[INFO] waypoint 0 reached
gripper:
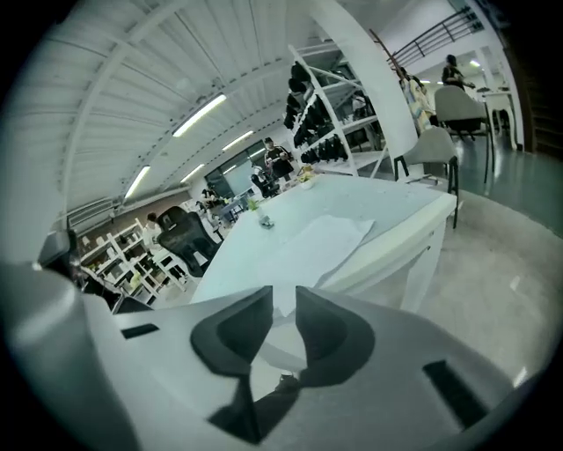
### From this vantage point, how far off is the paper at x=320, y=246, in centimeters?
24.2

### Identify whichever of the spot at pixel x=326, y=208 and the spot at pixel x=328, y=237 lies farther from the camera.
spot at pixel x=326, y=208

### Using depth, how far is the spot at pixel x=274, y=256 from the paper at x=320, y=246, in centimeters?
10.6

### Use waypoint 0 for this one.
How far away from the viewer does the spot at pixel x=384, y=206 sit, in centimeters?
23.7

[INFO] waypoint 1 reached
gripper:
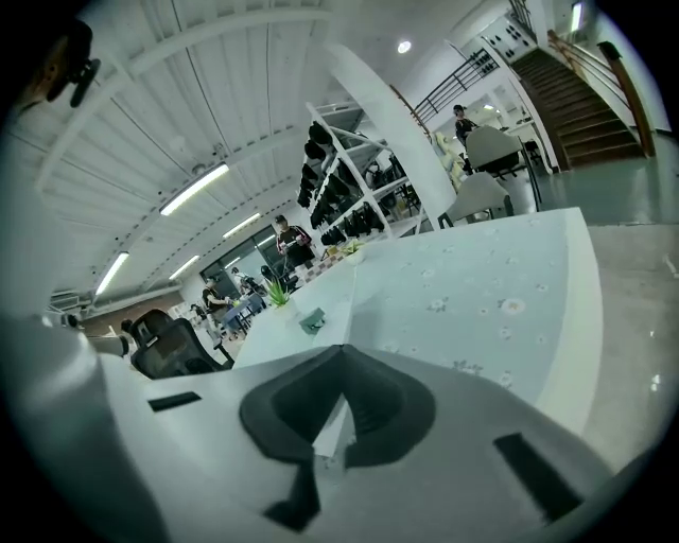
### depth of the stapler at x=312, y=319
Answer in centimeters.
26.9

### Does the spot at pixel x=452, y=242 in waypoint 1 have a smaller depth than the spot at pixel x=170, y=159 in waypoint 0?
yes

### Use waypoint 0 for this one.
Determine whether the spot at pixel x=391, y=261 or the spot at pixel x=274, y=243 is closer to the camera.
spot at pixel x=391, y=261

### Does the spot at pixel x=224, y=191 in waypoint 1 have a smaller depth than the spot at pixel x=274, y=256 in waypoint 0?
no

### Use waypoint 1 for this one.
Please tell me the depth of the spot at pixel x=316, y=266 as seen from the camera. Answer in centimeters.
213.3

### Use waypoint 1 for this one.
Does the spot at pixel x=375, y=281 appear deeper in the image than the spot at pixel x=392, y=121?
no

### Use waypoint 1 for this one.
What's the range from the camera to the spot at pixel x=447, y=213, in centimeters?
109.0

